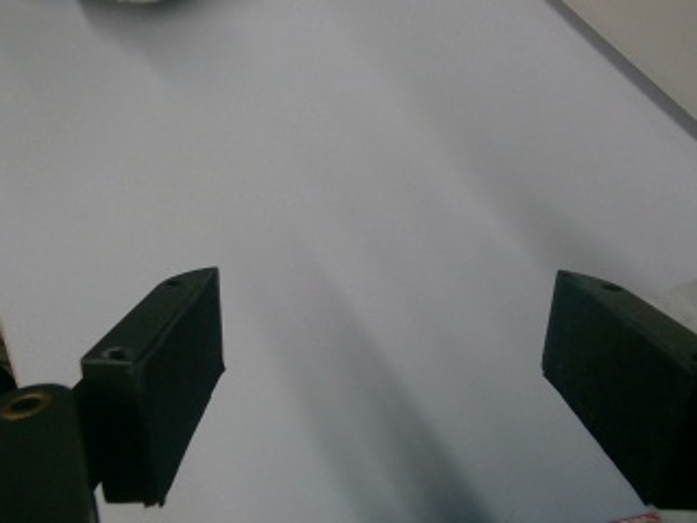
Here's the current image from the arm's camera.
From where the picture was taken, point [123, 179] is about 23.0 cm away.
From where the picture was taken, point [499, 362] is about 17.2 cm away.
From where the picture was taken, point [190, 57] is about 25.9 cm away.
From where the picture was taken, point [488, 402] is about 16.7 cm away.
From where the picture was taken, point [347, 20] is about 25.4 cm away.
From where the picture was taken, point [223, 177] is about 22.2 cm away.
